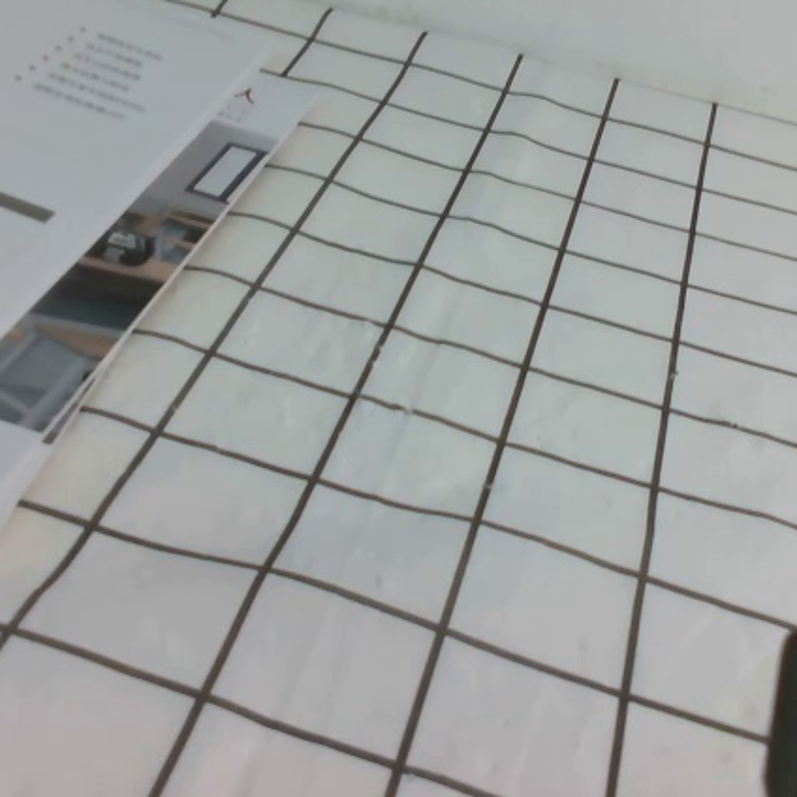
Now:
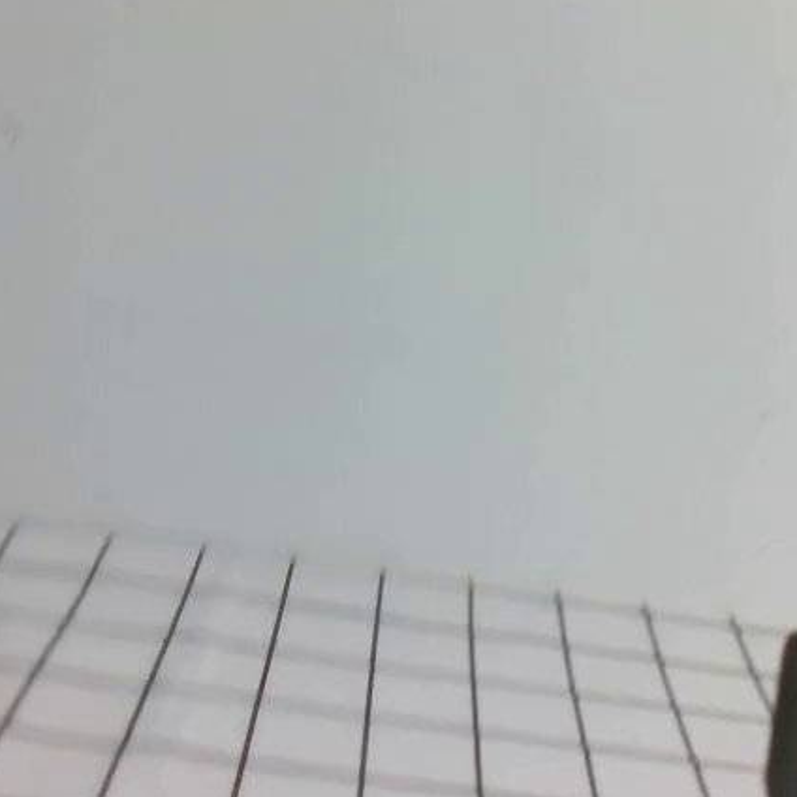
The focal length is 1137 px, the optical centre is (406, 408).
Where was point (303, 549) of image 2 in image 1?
[627, 70]
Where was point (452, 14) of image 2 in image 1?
out of view
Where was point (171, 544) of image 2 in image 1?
[488, 47]
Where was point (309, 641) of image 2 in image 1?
[630, 157]
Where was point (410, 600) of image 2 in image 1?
[740, 136]
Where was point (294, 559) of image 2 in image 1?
[617, 77]
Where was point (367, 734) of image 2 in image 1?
[689, 247]
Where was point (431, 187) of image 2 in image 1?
out of view
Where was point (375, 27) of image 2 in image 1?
out of view
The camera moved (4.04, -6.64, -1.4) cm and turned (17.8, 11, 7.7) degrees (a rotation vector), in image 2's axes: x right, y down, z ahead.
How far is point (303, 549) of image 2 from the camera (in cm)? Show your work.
Same point in image 1: (627, 70)
Lens distortion: small
Without the rotation = (627, 70) rotated by (-17.8, -11, -7.7) degrees = (379, 425)
Disparity in y = 425 - 549 = -124 px
Pixels from centre = 425 - 408 = 17 px
Depth = (focal length * move down - pixels from centre * move ahead) / disparity = (1137 * (-6.64) - 17 * (-1.4)) / (-124) = (-7549.68 - (-23.8)) / (-124) = -7525.88 / (-124) = 60.7 cm
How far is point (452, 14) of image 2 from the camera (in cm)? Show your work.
Same point in image 1: out of view, so can't triangulate
Depth ≈ 49.6 cm
